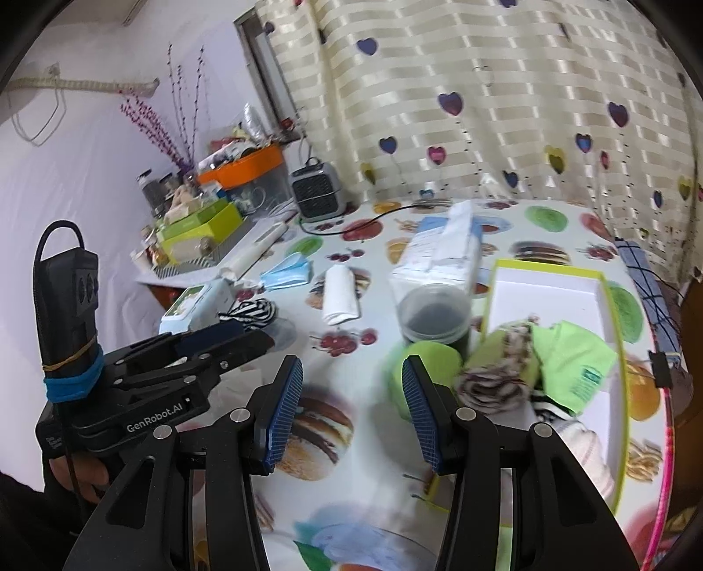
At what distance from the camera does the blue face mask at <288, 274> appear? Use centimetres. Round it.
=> 42 centimetres
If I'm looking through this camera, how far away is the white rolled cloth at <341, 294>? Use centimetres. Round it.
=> 35 centimetres
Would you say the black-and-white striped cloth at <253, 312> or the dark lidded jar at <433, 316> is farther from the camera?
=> The black-and-white striped cloth
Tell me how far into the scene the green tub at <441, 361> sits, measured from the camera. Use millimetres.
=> 187 millimetres
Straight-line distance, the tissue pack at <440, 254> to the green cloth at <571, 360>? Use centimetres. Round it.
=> 16 centimetres
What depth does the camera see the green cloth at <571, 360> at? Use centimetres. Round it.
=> 15 centimetres
